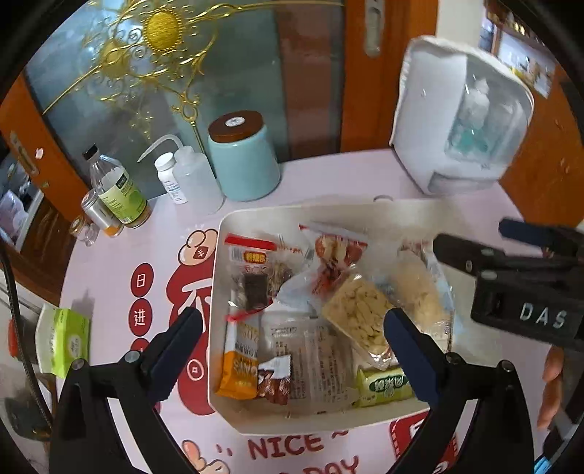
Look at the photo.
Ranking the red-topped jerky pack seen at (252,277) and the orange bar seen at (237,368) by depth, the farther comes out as the red-topped jerky pack.
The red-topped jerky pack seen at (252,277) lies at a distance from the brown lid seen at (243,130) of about 8.3 inches.
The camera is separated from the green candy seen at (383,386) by 7.8 inches.
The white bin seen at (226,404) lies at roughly 7.1 inches from the camera.
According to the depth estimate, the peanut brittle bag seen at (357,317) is 8.5 inches from the camera.
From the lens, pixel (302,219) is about 11.2 inches away.
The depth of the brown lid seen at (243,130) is 11.5 inches.
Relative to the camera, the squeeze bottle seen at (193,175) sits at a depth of 12.4 inches.
